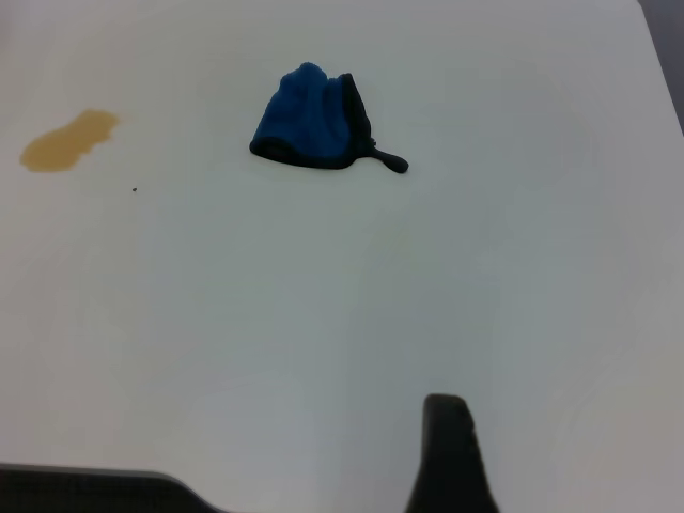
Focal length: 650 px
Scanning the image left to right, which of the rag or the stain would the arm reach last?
the rag
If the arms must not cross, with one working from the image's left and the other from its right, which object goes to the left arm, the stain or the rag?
the stain
